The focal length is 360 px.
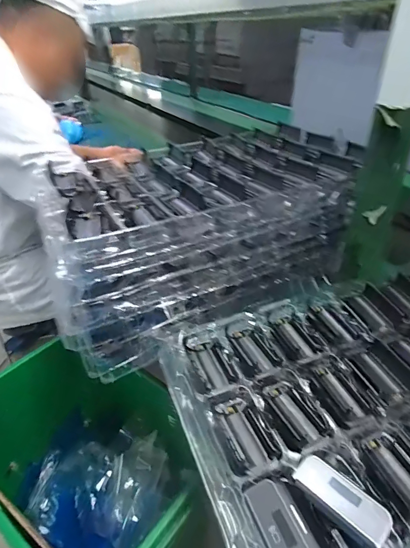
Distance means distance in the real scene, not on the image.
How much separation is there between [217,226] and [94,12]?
62.27 inches

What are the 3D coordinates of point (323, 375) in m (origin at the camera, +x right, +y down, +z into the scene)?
(0.139, 0.119, 0.418)

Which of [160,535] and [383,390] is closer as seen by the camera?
[383,390]

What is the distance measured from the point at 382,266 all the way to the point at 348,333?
0.552 feet

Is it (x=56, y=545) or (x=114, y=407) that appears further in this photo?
(x=114, y=407)

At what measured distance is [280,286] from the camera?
58.7cm

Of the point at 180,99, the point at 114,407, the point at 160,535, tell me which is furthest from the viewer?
the point at 180,99

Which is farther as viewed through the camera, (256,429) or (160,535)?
(160,535)

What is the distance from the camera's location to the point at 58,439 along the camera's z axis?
85.1 cm

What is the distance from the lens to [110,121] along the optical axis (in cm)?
211.4

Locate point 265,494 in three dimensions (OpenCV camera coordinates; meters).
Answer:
(0.051, 0.186, 0.302)

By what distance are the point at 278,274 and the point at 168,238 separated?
0.214 metres

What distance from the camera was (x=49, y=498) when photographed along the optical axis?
808 millimetres

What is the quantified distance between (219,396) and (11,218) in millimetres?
774

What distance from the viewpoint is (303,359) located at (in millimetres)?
437

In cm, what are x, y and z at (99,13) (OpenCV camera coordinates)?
(-44.7, -110.5, 151.8)

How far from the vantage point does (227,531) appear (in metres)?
0.298

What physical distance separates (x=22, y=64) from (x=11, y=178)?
0.281 meters

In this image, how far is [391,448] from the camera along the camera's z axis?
0.348m

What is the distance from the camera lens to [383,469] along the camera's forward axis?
0.332 meters

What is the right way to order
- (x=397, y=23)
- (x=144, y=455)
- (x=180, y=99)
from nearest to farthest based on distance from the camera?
(x=397, y=23), (x=144, y=455), (x=180, y=99)

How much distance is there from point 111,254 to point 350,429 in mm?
319

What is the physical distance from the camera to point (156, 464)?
2.421ft
